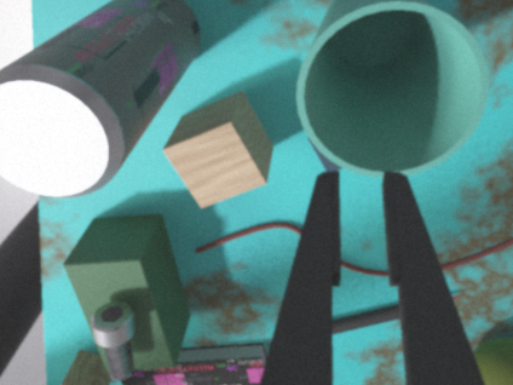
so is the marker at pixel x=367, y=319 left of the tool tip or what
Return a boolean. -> False
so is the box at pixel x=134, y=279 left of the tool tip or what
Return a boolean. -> True
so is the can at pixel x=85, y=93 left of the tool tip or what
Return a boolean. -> True
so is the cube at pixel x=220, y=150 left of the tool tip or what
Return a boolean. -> True
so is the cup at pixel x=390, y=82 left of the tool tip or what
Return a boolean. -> False
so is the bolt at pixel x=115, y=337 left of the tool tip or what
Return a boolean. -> True
